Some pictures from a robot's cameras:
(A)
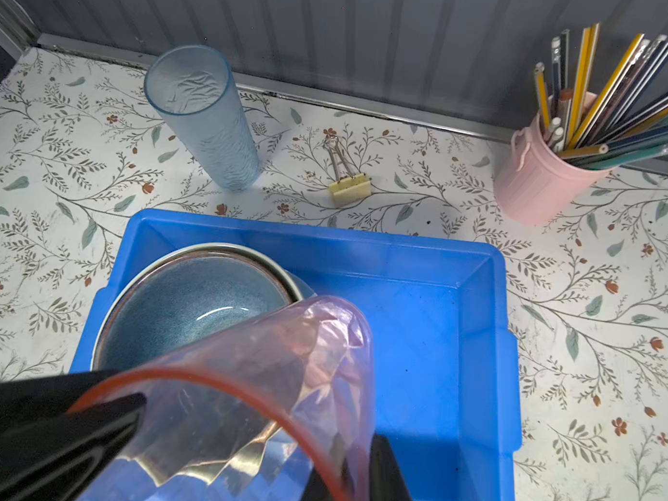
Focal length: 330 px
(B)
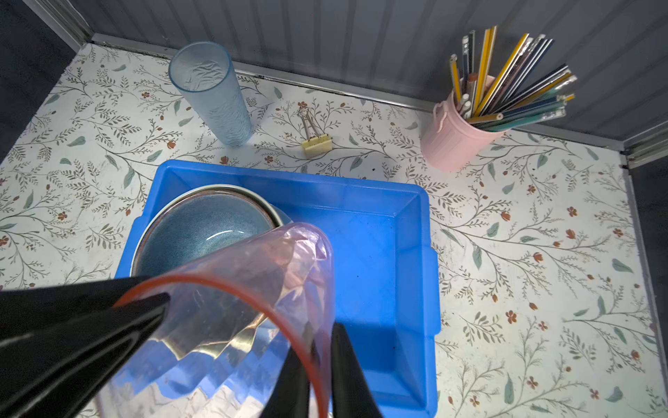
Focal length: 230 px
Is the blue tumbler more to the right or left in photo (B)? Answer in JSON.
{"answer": "left"}

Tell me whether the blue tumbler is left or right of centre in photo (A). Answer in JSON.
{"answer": "left"}

